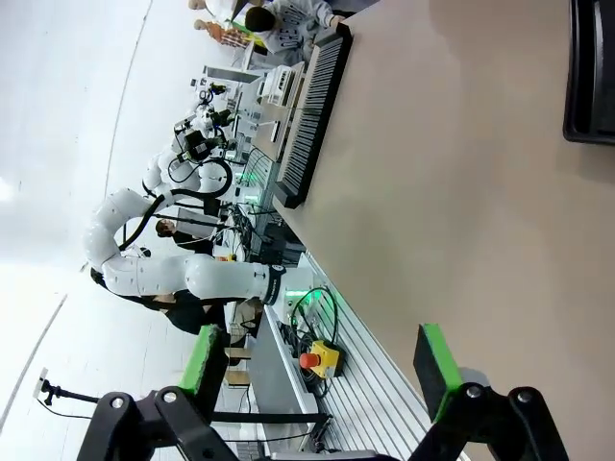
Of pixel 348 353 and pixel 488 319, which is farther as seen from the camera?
pixel 348 353

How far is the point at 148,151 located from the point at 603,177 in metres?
5.033

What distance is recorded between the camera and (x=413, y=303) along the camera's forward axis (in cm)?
41.5

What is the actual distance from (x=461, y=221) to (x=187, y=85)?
477.5cm

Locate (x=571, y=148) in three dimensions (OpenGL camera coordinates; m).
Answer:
(0.229, 0.078, -0.233)

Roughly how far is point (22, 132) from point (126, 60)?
1869 millimetres

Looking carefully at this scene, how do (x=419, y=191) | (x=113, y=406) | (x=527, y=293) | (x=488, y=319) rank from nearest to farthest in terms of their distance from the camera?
1. (x=113, y=406)
2. (x=527, y=293)
3. (x=488, y=319)
4. (x=419, y=191)

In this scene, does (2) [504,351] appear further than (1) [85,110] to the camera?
No

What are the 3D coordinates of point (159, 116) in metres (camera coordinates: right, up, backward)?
(-2.061, 1.668, -4.290)

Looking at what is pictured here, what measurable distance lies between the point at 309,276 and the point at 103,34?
4.717 meters

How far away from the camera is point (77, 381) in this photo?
243.5cm

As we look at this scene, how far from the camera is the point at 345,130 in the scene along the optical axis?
0.708m

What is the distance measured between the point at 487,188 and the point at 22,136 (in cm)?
556.1

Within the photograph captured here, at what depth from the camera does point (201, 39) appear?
4064 millimetres

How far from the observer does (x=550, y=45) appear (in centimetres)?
24.9

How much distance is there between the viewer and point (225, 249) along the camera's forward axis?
8.728ft

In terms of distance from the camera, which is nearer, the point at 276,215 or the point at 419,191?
the point at 419,191

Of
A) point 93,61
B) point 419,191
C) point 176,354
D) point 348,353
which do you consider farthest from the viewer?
point 93,61

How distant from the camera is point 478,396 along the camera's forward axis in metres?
0.088

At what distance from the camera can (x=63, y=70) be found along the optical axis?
138.14 inches

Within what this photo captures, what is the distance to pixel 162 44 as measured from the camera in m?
3.912

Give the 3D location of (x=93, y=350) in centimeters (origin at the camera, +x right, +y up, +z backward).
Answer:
(-217.3, -113.9, -289.3)

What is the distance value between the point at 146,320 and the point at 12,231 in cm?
291.5
